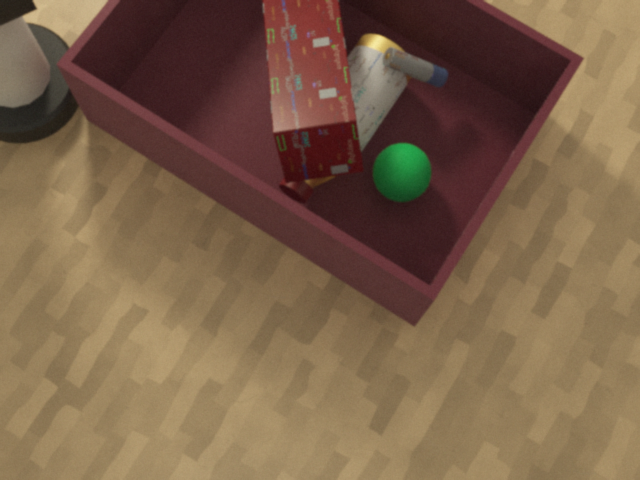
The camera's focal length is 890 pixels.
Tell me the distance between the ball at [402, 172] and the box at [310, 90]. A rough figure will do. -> Roughly 12cm in a straight line.
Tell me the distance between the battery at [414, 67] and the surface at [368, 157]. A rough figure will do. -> Roughly 10cm in a straight line.
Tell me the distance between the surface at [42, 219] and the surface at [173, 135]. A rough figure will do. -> Roughly 19cm in a straight line.
